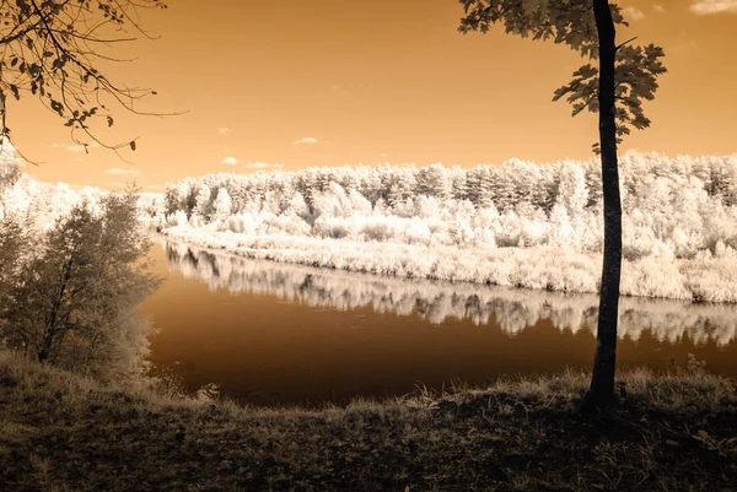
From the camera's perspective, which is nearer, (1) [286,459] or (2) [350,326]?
(1) [286,459]

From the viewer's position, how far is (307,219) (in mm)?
74375

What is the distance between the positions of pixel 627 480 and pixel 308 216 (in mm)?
72003

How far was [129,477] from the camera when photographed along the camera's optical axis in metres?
4.98

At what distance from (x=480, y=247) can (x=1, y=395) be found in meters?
37.3

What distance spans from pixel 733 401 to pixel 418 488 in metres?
4.39

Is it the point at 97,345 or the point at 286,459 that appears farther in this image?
the point at 97,345

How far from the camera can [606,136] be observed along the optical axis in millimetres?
5574

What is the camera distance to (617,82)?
5.79 metres

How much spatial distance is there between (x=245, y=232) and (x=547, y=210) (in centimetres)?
4847

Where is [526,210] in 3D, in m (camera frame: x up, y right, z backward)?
(5.45, 24.13, -67.62)

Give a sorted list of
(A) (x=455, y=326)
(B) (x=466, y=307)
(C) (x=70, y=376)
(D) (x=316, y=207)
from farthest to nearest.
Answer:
(D) (x=316, y=207)
(B) (x=466, y=307)
(A) (x=455, y=326)
(C) (x=70, y=376)

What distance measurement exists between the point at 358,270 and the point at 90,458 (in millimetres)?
28303

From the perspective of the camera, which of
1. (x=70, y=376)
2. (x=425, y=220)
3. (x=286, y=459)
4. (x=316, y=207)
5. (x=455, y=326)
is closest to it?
(x=286, y=459)

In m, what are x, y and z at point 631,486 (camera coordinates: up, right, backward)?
(-2.32, 2.54, -4.27)

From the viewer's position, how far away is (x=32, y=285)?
471 inches

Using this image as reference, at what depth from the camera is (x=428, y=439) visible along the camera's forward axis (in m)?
5.83

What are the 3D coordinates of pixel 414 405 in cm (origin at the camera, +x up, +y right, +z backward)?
(-264, 76, -732)

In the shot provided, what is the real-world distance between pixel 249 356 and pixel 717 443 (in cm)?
1321

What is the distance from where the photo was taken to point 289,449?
581cm

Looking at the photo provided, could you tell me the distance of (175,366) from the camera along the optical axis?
14.4 meters

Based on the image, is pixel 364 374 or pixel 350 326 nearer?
pixel 364 374

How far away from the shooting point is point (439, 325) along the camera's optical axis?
19016 millimetres
